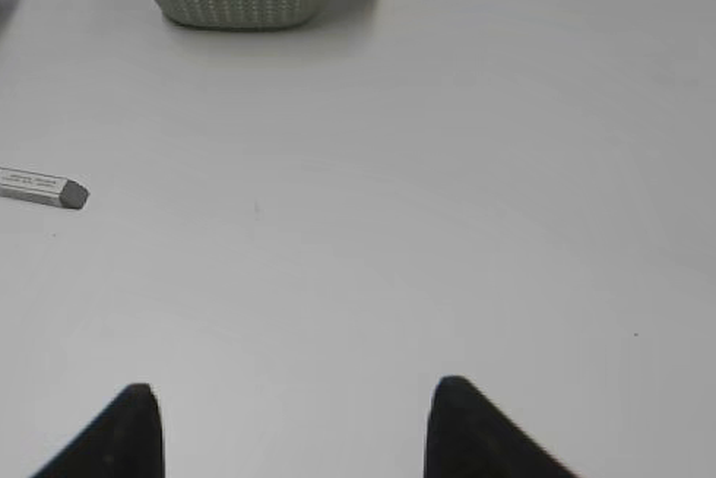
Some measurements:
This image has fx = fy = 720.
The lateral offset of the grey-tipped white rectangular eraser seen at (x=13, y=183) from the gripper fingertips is 6.6 inches left.
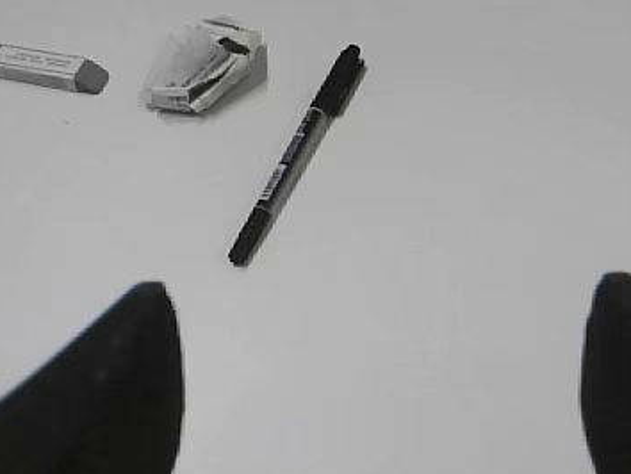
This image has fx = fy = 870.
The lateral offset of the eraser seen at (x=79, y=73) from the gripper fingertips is 6.0 inches left.
